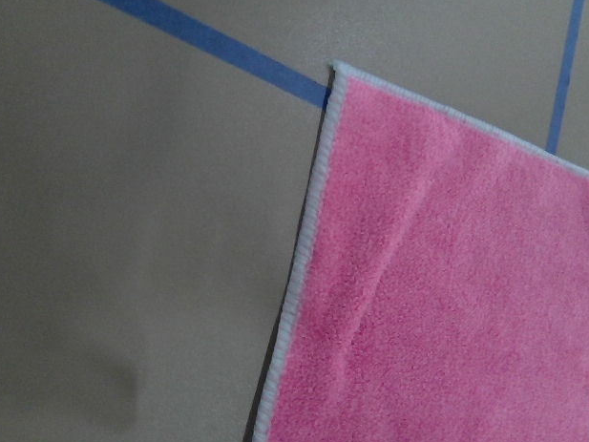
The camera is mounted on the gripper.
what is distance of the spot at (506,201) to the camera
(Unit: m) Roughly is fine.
The camera is 0.25m from the spot at (506,201).
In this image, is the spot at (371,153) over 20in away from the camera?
No
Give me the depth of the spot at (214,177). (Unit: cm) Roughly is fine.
Roughly 17cm from the viewpoint.
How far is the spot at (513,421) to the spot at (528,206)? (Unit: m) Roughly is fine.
I get 0.12m.
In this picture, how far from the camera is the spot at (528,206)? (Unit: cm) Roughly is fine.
About 25cm.
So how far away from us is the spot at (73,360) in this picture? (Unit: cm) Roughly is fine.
15cm or so.
